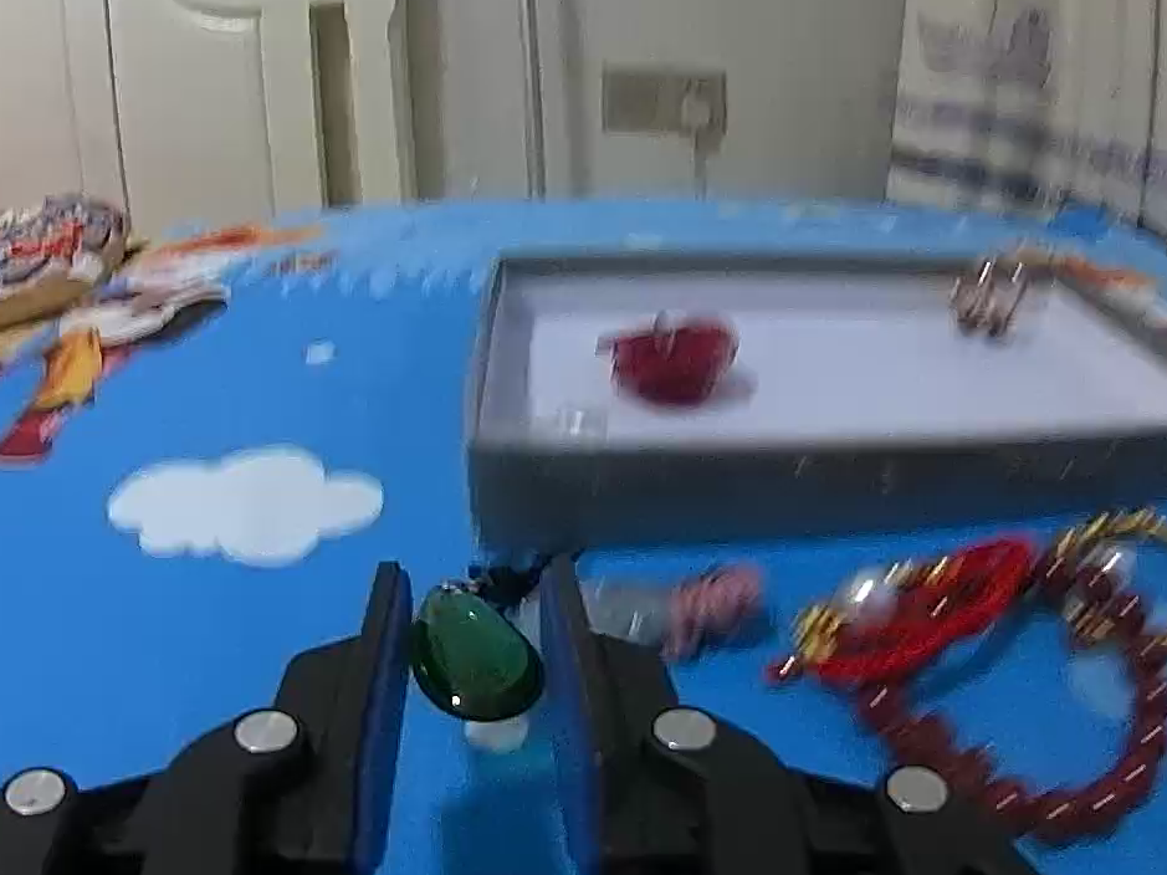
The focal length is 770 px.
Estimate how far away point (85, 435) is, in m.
0.269
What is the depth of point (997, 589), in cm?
13.3
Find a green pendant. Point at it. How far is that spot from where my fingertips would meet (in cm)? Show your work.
Where the fingertips would meet: at (476, 599), depth ≈ 13.1 cm
Green pendant: at (476, 666), depth ≈ 11.4 cm
Forward = object depth - fingertip depth = 11.4 - 13.1 = -1.7 cm
Right of the fingertips ≈ 0.0 cm
Down from the fingertips ≈ 0.6 cm
Straight-line distance = sqrt(forward^2 + right^2 + down^2) = sqrt((-1.7)^2 + 0.0^2 + 0.6^2) = 1.8 cm
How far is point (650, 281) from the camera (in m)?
0.329
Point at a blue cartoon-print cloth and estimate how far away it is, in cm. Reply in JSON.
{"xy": [96, 599], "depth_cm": 18.2}
